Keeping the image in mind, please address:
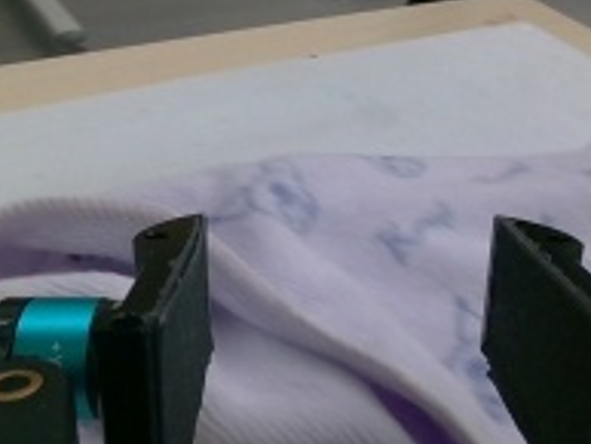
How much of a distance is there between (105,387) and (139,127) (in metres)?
0.236

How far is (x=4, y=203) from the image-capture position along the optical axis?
9.55 inches

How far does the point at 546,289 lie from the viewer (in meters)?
0.084

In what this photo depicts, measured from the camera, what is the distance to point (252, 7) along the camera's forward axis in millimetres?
1986

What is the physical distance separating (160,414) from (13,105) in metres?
0.271

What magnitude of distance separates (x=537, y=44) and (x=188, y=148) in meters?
0.279

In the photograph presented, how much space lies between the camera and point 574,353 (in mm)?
77

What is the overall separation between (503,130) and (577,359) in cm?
29.2

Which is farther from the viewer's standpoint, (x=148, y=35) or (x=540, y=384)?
(x=148, y=35)

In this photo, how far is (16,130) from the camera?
278mm

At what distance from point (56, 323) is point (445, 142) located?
277mm

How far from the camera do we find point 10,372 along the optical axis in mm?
69

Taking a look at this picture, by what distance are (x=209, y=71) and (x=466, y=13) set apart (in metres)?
0.252

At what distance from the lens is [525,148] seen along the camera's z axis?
0.340 m

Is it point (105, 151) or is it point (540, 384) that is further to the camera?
point (105, 151)

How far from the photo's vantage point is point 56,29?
61.13 inches

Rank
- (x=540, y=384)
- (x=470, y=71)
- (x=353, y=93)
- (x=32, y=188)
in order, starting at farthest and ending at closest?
1. (x=470, y=71)
2. (x=353, y=93)
3. (x=32, y=188)
4. (x=540, y=384)

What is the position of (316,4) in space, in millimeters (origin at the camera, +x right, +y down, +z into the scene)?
(66, -672, 2074)

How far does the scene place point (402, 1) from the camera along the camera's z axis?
7.238 ft

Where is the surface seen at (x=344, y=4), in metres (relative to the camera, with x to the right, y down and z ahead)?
(0.153, -0.681, 2.104)

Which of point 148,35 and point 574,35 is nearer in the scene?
point 574,35

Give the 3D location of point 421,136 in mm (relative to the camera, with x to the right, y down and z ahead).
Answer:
(62, -42, 332)

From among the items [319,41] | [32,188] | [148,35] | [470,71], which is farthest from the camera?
[148,35]
